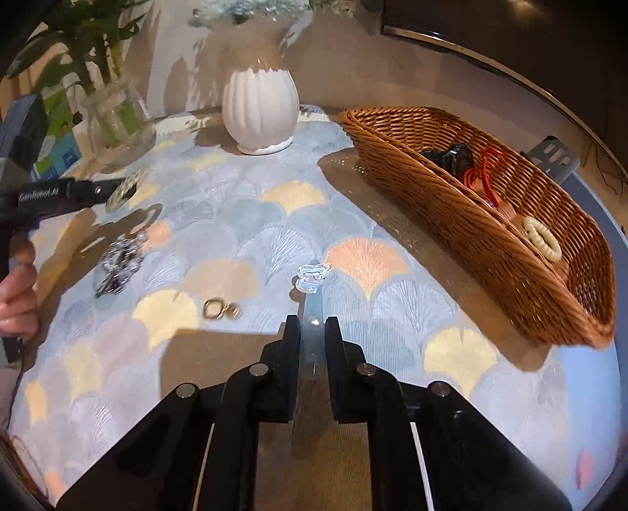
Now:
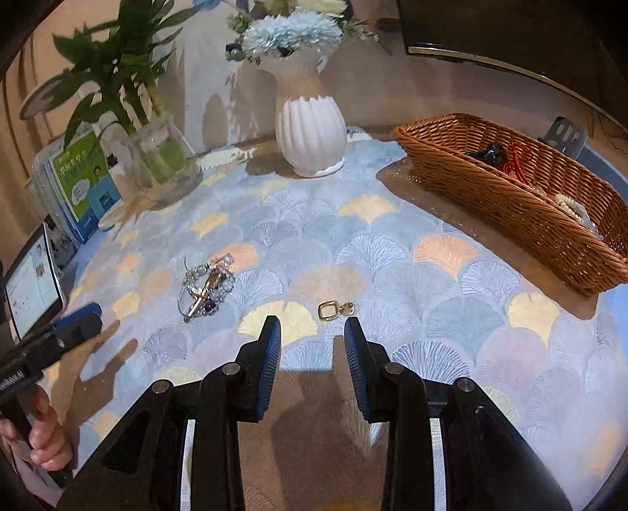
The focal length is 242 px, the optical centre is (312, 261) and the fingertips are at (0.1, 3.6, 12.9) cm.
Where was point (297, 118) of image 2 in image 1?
[241, 91]
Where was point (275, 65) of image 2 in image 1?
[228, 33]
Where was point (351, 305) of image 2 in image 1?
[235, 308]
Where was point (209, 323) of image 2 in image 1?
[113, 302]
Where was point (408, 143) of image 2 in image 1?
[352, 129]
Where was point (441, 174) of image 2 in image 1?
[386, 170]
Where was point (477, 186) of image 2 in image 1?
[423, 190]
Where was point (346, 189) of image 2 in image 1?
[279, 172]
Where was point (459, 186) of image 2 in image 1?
[404, 187]
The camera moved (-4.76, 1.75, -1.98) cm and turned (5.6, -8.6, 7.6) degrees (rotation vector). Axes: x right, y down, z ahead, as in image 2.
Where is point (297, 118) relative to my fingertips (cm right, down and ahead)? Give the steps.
In image 1: (241, 91)
Lens distortion: too large to triangulate
Depth ≈ 24.9 cm
Right of the camera ≈ -1.8 cm
Down from the camera ≈ -16.8 cm
Offset = (right, down, depth) - fingertips = (-1.8, -16.8, 24.9) - (0.1, 3.6, 12.9) = (-1.9, -20.4, 12.0) cm
Between the fingers? no
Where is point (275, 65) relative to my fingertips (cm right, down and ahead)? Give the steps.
In image 1: (228, 33)
Lens distortion: too large to triangulate
Depth ≈ 20.0 cm
Right of the camera ≈ -4.1 cm
Down from the camera ≈ -21.7 cm
Offset = (right, down, depth) - fingertips = (-4.1, -21.7, 20.0) - (0.1, 3.6, 12.9) = (-4.2, -25.3, 7.1) cm
Between the fingers? no
